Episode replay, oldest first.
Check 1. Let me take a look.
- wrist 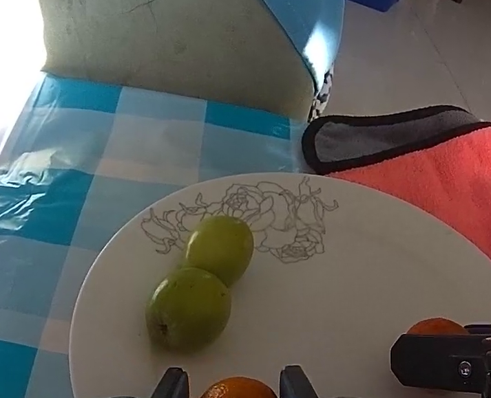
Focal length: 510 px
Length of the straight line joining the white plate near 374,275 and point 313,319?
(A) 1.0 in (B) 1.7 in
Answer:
B
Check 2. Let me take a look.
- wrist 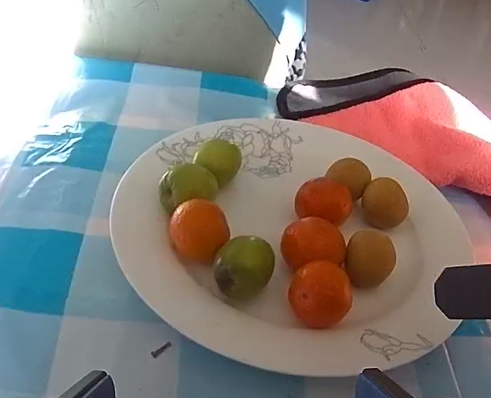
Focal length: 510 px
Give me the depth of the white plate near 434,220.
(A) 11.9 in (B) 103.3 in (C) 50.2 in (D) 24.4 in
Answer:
A
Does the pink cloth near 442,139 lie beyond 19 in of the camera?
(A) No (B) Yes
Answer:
A
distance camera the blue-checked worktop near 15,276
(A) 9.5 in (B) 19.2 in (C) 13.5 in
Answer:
A
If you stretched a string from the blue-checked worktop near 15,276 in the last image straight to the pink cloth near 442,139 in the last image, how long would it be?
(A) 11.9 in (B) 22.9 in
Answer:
A
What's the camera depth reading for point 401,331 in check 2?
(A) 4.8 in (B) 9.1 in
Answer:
B
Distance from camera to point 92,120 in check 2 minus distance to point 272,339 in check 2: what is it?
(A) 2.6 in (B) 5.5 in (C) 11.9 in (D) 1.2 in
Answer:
B
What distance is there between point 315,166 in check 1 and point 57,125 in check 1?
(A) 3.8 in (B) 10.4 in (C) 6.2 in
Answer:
C
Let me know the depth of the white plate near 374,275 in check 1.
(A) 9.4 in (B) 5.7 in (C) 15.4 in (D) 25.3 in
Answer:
A
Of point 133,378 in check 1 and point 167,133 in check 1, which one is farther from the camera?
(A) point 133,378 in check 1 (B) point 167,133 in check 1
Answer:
B
